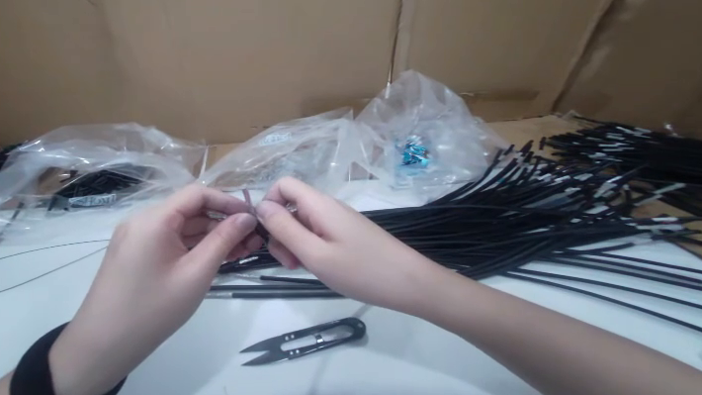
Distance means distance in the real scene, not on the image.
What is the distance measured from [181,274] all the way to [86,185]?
41.8 centimetres

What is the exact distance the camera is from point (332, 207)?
18.6 cm

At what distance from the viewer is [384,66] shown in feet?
1.726

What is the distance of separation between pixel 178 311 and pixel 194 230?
0.203 feet

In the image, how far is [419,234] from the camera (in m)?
0.407

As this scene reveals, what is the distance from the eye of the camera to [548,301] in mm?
375

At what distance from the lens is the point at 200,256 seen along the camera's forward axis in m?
0.164

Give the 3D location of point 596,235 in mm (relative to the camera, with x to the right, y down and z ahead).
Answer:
(256, 43, 447)

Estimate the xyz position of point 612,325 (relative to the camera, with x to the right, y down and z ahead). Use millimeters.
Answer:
(202, 127, 364)

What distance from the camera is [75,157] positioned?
11.77 inches

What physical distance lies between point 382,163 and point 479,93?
32.0 cm

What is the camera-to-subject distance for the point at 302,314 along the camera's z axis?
32.9 cm

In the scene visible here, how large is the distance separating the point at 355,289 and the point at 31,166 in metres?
0.372

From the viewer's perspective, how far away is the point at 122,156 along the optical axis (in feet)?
1.051

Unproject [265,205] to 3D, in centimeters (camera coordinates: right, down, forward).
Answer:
(-5.2, 0.7, 19.3)

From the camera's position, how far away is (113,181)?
42.8 centimetres
